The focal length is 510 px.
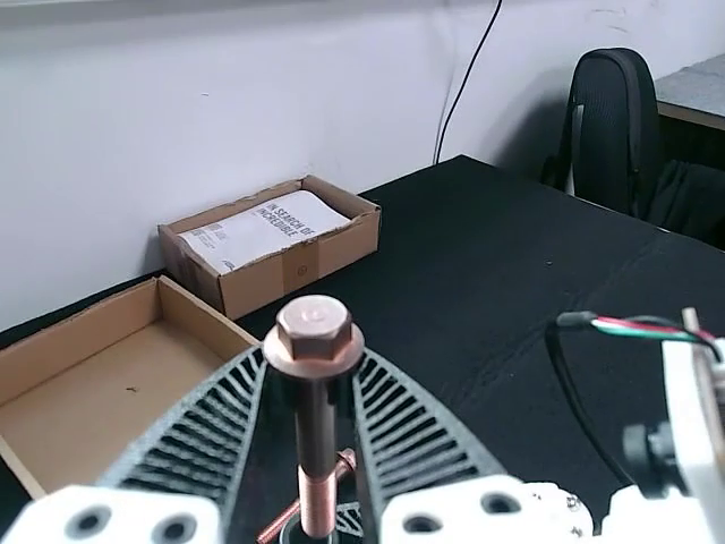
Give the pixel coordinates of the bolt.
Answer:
(314, 331)

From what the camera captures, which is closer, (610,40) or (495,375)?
(495,375)

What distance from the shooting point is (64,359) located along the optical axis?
0.362 m

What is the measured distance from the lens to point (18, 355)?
13.94 inches

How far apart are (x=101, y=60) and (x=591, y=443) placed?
456 mm

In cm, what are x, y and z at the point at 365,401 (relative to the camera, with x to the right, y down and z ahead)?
(0.2, 2.6, 9.8)

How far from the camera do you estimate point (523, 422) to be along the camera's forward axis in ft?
1.237

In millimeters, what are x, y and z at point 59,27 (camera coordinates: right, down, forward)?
(-204, -165, 359)

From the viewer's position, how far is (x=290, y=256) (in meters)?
0.467

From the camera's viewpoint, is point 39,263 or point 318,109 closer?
point 39,263

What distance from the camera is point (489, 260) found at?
21.95 inches

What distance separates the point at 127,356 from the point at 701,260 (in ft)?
2.014

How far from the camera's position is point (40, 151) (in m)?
0.387

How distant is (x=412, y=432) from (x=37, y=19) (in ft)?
1.285

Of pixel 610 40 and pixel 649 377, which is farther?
pixel 610 40

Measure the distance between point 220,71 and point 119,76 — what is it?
9.4 cm

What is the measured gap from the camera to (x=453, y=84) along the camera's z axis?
74.8 centimetres

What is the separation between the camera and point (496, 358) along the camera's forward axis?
430 millimetres
